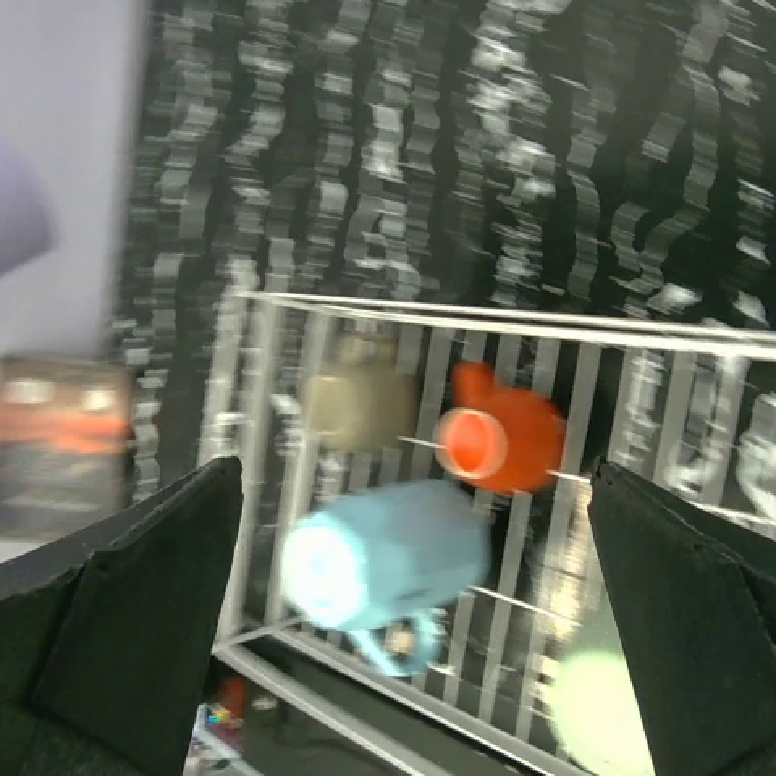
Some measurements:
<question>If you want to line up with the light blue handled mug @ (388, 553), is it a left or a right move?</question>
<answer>Left</answer>
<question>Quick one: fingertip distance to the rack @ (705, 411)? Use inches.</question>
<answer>11.2 inches</answer>
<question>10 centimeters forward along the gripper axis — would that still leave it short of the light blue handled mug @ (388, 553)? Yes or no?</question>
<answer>No</answer>
